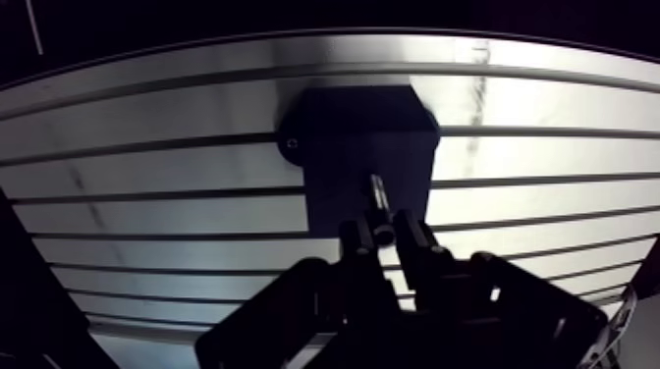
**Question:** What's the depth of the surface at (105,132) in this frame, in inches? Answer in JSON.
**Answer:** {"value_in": 10.7}

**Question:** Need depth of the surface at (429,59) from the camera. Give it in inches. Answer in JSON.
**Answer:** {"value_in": 9.4}

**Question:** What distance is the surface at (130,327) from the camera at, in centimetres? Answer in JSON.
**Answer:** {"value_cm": 44.8}

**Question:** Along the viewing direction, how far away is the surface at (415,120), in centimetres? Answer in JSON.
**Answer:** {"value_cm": 20.1}

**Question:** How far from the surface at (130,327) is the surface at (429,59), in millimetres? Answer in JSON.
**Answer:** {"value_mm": 483}

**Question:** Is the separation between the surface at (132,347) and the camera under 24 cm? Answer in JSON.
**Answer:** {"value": false}

